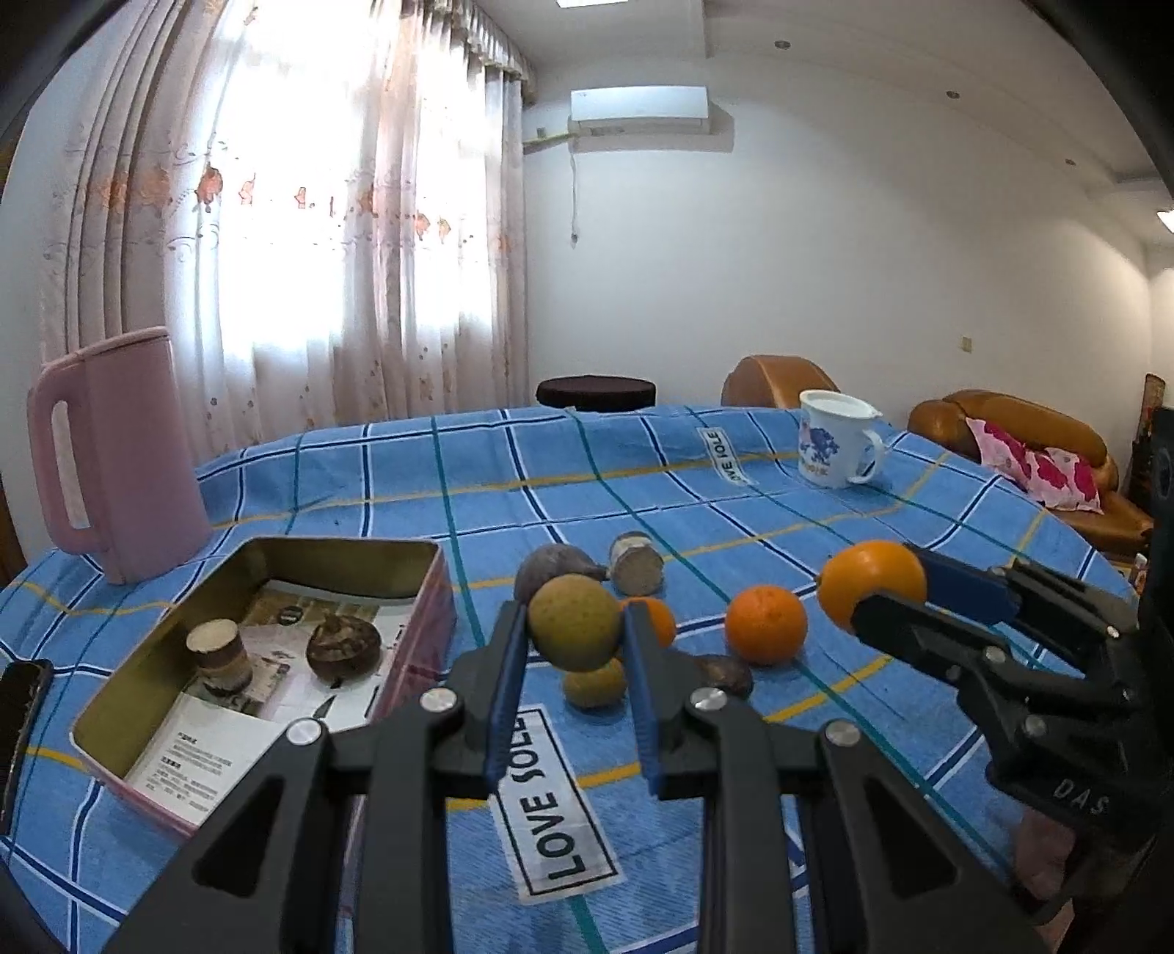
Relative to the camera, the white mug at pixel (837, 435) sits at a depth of 43.4 cm.
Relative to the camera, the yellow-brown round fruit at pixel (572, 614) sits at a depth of 11.1 cm.
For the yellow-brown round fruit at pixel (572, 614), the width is 2.4 cm.
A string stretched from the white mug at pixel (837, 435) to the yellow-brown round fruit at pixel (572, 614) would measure 44.8 cm.
